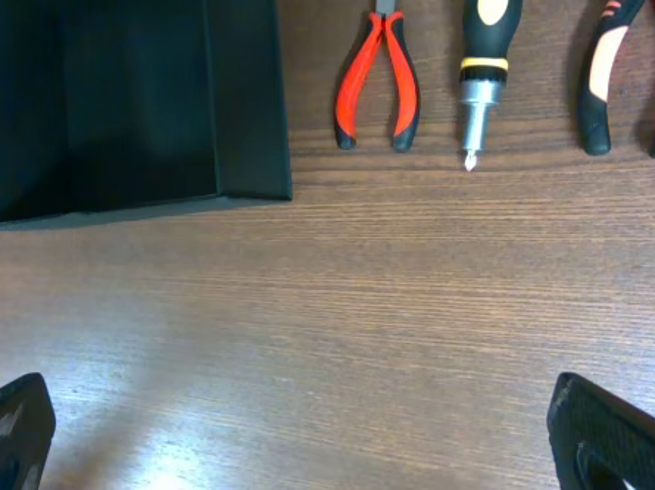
1. What's the forward offset of the box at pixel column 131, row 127 from the fingertips along the tool axis?
297 mm
2. How much left-right adjustment before the fingers are lined up with the box?
Left by 138 mm
